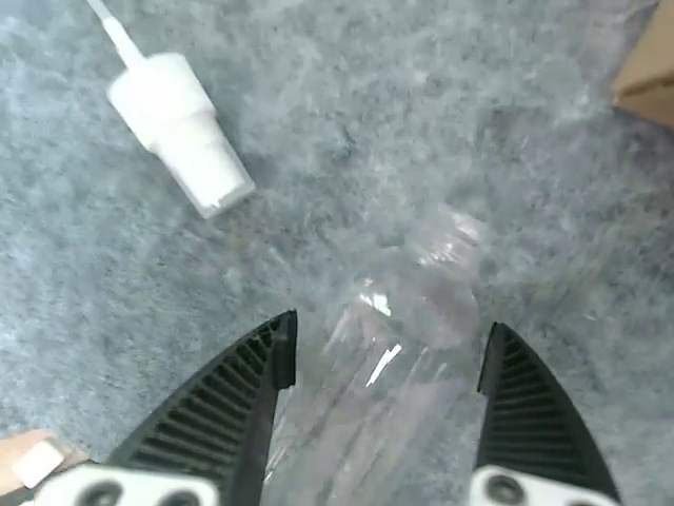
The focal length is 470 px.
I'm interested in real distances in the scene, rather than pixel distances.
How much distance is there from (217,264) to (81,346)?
2.21 inches

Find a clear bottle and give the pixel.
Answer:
(421, 317)

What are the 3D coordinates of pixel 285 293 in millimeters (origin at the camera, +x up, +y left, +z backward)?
(-12, 19, -148)

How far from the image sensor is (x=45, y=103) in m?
0.149

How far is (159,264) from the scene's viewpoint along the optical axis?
0.151m

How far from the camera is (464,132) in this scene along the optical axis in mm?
132

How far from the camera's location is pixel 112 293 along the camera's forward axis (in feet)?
0.508

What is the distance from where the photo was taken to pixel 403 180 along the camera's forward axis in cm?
13.7

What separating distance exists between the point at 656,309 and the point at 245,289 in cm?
11.9

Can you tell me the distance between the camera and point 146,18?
14.1cm

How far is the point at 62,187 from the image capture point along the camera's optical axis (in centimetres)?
15.2

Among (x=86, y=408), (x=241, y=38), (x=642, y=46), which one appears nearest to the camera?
(x=642, y=46)

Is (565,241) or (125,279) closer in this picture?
(565,241)

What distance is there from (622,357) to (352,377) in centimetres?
7.9

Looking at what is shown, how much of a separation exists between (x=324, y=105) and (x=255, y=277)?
0.056 m

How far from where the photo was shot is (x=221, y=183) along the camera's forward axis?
0.130 m

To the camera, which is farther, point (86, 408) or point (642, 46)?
point (86, 408)

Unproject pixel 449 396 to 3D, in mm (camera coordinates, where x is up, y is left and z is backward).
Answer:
(-44, -31, -146)
